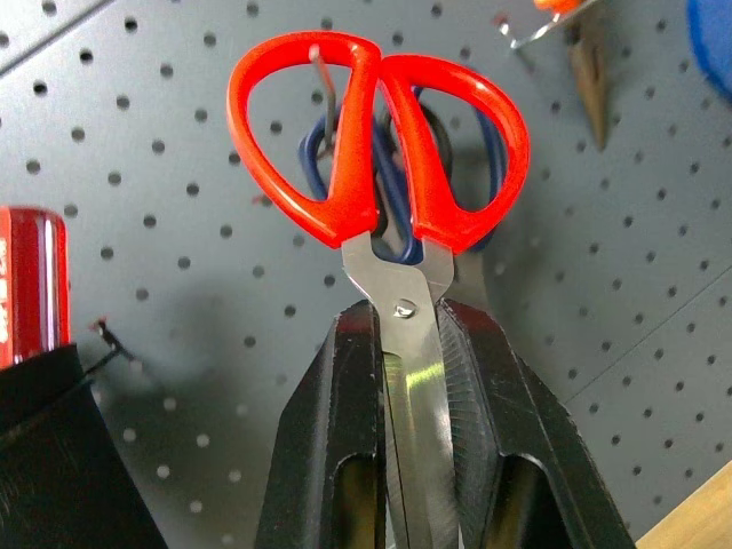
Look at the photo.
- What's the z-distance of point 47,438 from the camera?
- Approximately 15.6 centimetres.
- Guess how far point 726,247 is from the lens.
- Approximately 27.5 centimetres.
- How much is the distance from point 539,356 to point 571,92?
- Approximately 15.1 centimetres.
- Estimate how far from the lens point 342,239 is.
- Approximately 10.2 centimetres.
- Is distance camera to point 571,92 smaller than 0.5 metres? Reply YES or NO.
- YES.
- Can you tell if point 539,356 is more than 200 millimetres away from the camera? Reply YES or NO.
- YES.
